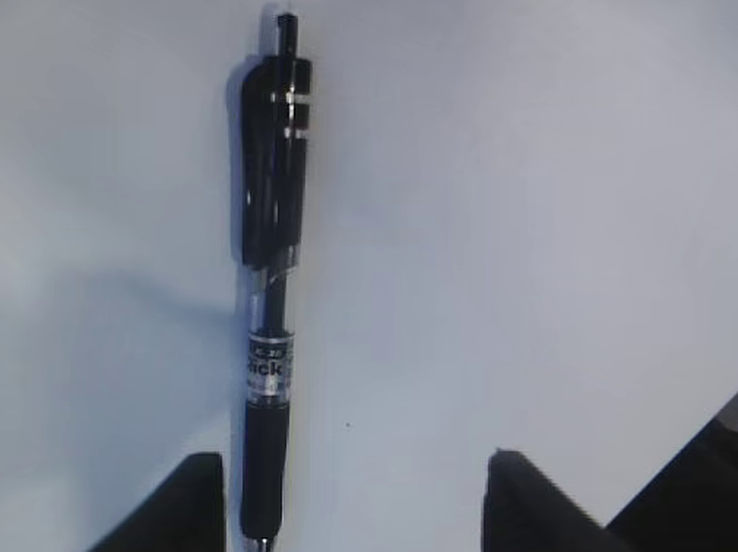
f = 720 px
To aim the arm at the black pen @ (275, 89), jog it 1.8 cm left and 6.2 cm up.
The approach depth from the fingertips to the black pen @ (275, 89) is about 6.7 cm.
